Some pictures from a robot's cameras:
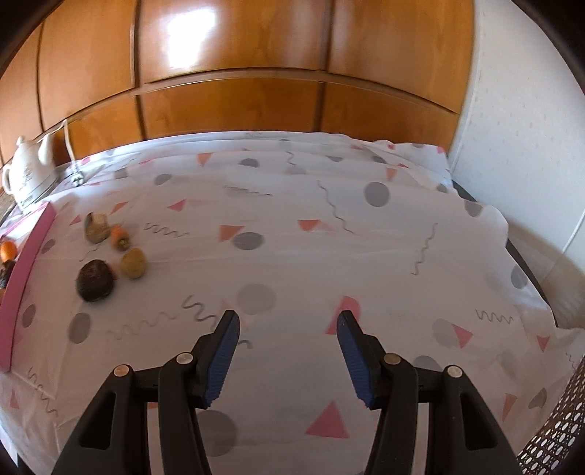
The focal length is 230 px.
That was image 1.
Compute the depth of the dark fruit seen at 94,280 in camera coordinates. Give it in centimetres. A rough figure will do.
14 cm.
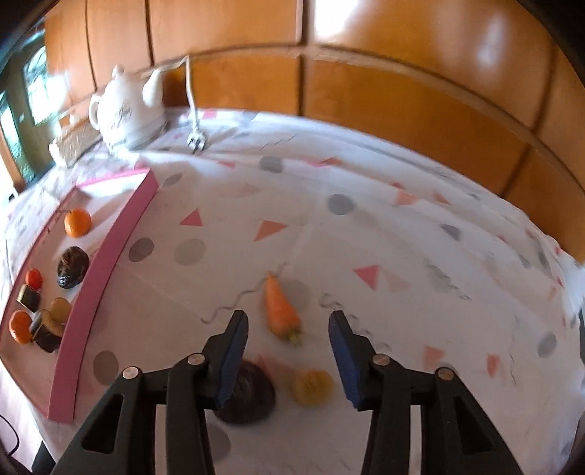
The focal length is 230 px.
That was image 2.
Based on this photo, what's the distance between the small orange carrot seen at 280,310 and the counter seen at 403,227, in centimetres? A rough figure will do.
roughly 16 cm
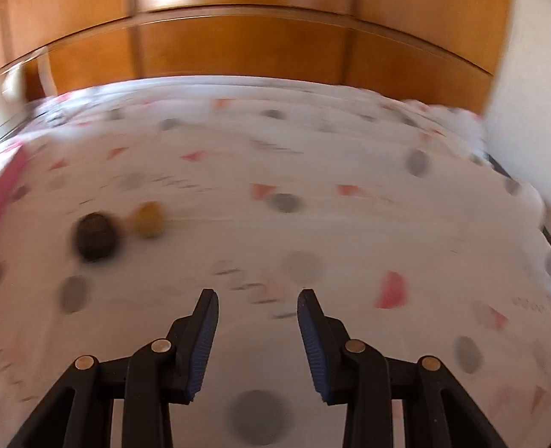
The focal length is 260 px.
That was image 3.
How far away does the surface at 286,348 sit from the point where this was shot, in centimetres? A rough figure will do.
14 cm.
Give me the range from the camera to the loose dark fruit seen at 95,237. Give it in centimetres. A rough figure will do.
I'd say 15 cm.
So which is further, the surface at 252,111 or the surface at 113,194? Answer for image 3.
The surface at 252,111.
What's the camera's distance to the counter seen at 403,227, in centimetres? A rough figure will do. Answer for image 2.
Its depth is about 23 cm.
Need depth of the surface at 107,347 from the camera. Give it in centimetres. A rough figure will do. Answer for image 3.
Estimated at 12 cm.
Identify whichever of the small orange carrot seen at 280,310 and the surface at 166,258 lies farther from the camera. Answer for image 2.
That's the surface at 166,258.
